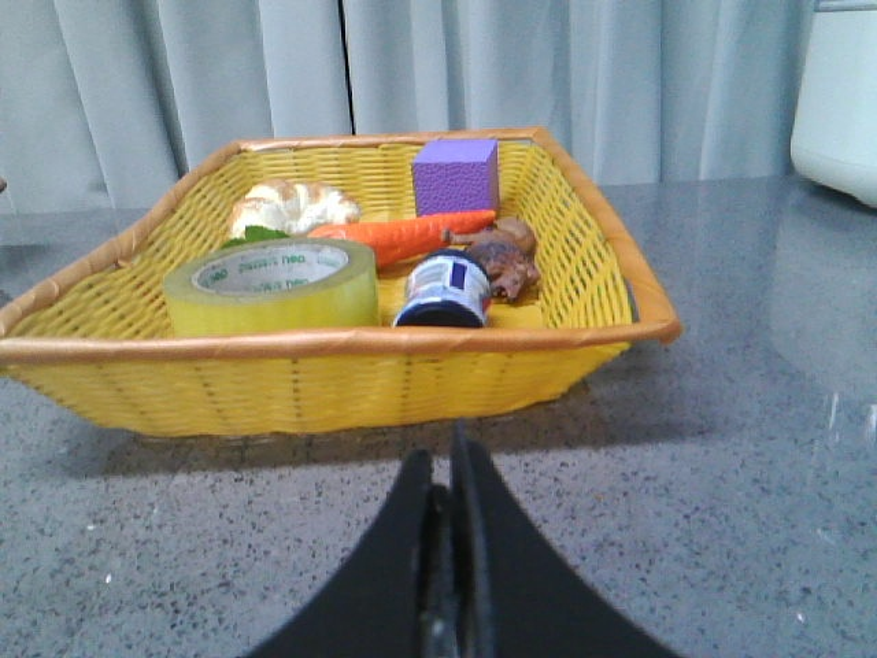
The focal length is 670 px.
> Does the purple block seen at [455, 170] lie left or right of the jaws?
Right.
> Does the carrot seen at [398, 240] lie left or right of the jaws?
Left.
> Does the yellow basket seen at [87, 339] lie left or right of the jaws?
Left.
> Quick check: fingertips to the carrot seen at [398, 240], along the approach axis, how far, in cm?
36.2 centimeters.
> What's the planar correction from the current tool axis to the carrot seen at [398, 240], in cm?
Left: 3.1 centimeters, down: 4.7 centimeters.
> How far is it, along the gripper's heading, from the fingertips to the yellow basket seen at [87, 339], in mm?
140 millimeters.
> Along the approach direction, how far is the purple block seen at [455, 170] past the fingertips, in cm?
41.9 centimeters.
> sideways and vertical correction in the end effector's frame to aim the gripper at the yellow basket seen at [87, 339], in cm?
Left: 13.6 centimeters, down: 2.9 centimeters.
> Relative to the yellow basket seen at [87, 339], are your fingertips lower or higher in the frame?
Lower.
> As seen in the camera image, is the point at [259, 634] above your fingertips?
No.
